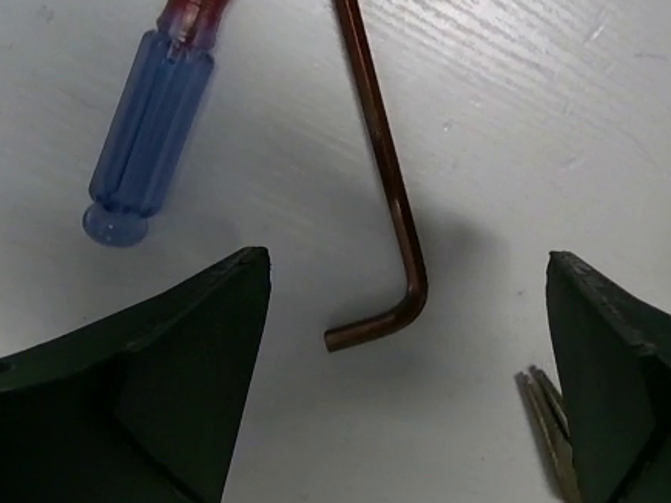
The arm must reach the hex key @ [384, 324], starting from the blue-handled screwdriver @ [171, 65]; which direction across the image is that, right or left?
right
Which direction, left or right, is a sideways-moving arm going if it passes over the hex key @ [384, 324] before the blue-handled screwdriver @ [171, 65]?
left
